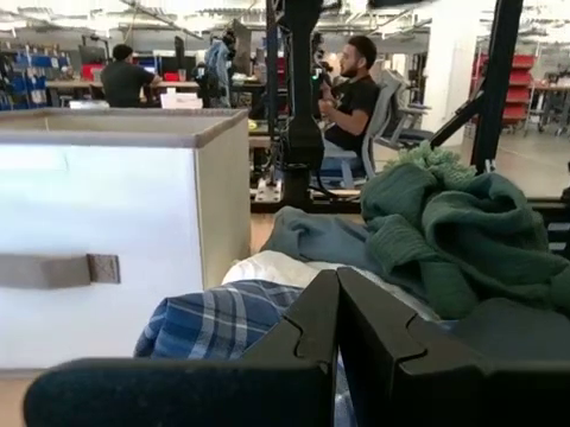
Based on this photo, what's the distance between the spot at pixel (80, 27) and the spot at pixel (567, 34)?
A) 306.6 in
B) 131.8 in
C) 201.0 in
C
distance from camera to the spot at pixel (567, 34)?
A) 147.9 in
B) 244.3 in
A
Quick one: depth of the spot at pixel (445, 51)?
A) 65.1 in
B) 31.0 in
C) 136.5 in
C
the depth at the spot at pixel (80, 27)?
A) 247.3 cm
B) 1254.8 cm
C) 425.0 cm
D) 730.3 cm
C
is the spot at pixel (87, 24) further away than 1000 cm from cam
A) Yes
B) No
B
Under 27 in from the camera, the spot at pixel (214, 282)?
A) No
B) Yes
B
